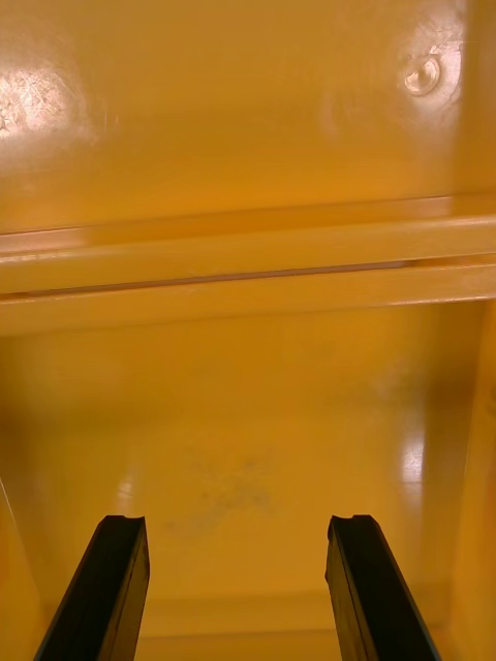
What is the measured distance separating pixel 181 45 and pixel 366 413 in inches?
8.62

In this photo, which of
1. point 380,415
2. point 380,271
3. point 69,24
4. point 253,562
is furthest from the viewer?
point 253,562

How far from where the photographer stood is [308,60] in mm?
188

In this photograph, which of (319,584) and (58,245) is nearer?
(58,245)

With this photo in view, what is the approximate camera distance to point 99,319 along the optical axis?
0.530 feet

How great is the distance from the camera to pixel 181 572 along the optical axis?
28.8cm

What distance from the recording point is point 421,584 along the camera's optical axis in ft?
0.964

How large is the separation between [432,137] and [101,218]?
17.1cm

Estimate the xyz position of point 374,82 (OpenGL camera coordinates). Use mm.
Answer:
(64, 117, -191)

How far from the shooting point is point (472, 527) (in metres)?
0.267

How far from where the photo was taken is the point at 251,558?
285 mm

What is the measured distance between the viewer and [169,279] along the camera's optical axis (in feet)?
0.512

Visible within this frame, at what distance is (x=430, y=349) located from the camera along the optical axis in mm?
236

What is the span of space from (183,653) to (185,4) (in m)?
0.410

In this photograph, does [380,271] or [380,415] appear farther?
[380,415]

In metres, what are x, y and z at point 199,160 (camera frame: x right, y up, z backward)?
(-0.019, 0.084, -0.201)

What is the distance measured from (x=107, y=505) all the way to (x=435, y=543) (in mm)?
227

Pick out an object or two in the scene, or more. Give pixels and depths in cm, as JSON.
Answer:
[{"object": "yellow bin", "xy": [249, 414], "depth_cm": 24.8}]
